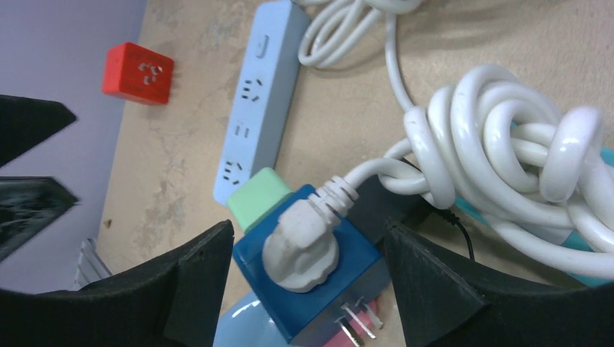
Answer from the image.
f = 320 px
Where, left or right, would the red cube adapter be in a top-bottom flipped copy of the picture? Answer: left
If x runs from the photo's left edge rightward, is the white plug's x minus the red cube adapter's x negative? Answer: no
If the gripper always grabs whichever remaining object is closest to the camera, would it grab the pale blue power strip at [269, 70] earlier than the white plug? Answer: no
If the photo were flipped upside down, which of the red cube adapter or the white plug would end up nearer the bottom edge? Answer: the red cube adapter
